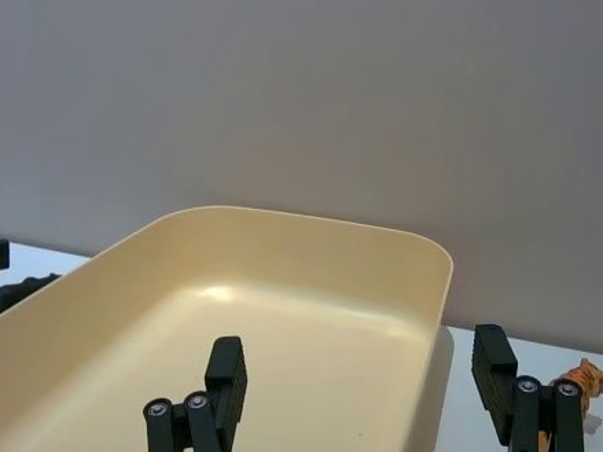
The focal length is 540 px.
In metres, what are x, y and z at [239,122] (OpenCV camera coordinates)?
(-0.051, -0.086, 0.456)

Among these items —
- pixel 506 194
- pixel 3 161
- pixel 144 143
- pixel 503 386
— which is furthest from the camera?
pixel 3 161

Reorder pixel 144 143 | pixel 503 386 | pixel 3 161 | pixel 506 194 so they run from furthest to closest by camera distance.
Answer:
pixel 3 161 → pixel 144 143 → pixel 506 194 → pixel 503 386

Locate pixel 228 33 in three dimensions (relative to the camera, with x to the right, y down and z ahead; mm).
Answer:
(-56, -150, 427)

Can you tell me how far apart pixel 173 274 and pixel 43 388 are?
14.1 cm

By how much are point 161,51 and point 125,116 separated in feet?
0.236

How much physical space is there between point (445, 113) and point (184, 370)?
0.273 metres

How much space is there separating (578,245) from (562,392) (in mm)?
299

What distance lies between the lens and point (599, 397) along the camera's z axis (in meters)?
0.375

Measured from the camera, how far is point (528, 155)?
38.8 centimetres

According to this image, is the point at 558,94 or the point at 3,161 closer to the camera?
the point at 558,94

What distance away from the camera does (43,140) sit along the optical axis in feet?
1.745

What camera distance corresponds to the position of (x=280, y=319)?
0.457 meters

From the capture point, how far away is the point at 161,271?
47.4cm

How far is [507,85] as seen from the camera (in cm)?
37.2

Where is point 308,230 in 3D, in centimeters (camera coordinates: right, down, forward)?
(0.6, 0.3, 45.3)

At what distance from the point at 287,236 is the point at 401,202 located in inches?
3.95

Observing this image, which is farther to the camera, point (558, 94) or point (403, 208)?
point (403, 208)

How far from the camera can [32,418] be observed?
36.7 centimetres

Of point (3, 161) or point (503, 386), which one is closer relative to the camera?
point (503, 386)

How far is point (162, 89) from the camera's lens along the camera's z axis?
1.532 ft

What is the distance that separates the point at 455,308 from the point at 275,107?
227mm

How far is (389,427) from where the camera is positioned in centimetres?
35.6
